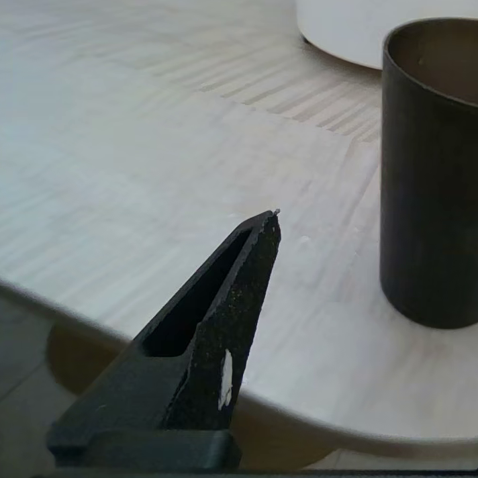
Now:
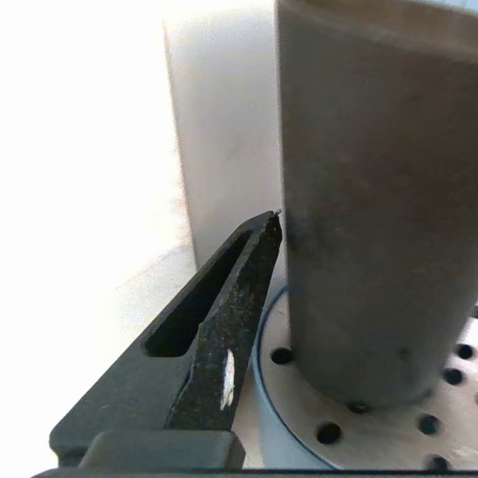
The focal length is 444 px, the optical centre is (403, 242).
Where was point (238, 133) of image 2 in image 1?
out of view
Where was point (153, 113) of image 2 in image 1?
out of view
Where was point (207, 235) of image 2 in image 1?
out of view
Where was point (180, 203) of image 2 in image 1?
out of view
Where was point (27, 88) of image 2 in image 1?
out of view
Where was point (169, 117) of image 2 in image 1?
out of view
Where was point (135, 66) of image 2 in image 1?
out of view
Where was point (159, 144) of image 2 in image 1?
out of view
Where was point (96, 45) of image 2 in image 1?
out of view
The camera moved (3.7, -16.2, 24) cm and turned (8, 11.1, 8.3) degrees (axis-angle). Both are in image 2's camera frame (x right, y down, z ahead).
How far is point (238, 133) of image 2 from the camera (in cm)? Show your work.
In image 1: out of view, so can't triangulate
Depth by eye ≈ 14.2 cm
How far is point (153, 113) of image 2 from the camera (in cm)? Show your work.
In image 1: out of view, so can't triangulate
Depth by eye ≈ 11.2 cm
